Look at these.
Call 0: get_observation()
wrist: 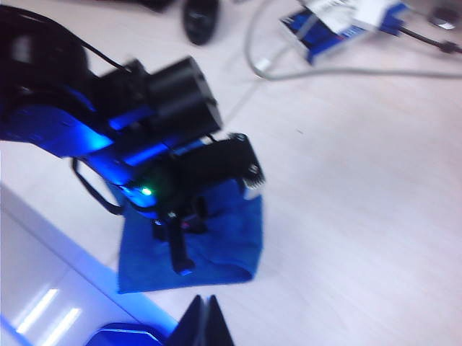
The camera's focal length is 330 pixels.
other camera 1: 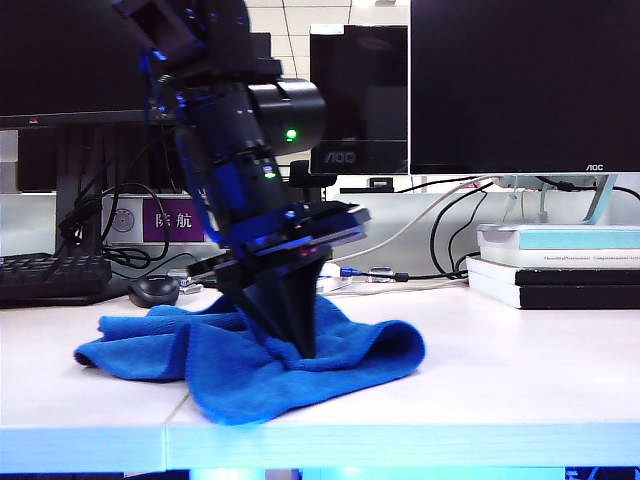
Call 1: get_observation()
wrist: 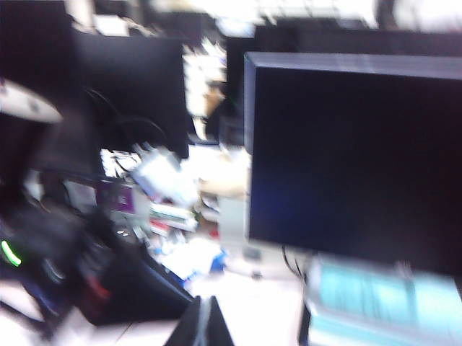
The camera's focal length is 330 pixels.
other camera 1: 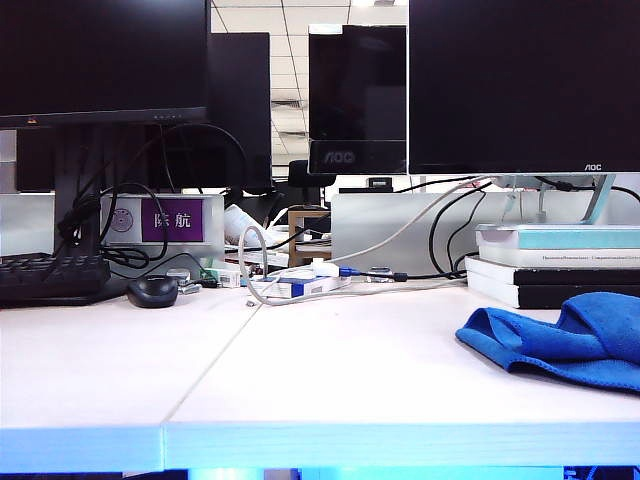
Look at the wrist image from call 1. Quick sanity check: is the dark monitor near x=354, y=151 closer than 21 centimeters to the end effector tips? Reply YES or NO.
NO

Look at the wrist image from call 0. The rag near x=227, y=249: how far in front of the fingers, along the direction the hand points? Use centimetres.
21.4

